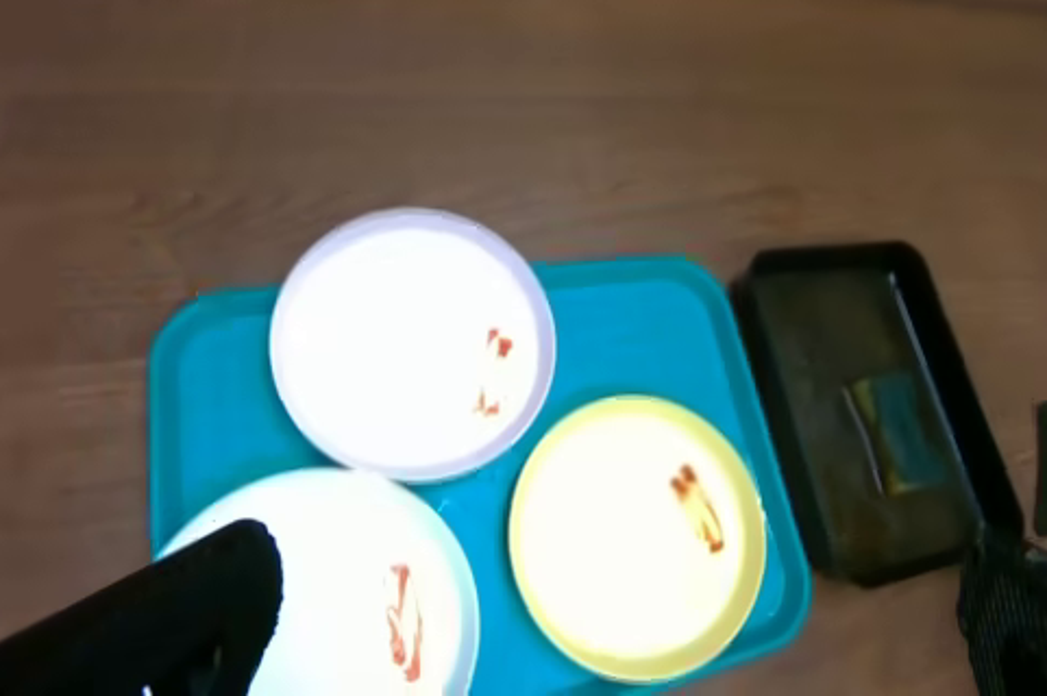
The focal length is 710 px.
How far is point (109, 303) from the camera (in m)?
0.447
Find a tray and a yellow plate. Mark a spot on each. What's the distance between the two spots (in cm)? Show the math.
Tray: pixel (647, 327), depth ≈ 56.8 cm
Yellow plate: pixel (638, 523), depth ≈ 50.1 cm
Offset in the image plane ≈ 13.7 cm
Depth offset = 56.8 − 50.1 = 6.7 cm
Distance = √(offset in the image plane² + depth offset²) = √(13.7² + 6.7²) = 15.3 cm
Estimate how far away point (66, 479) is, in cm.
40.4
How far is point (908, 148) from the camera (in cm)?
75.8
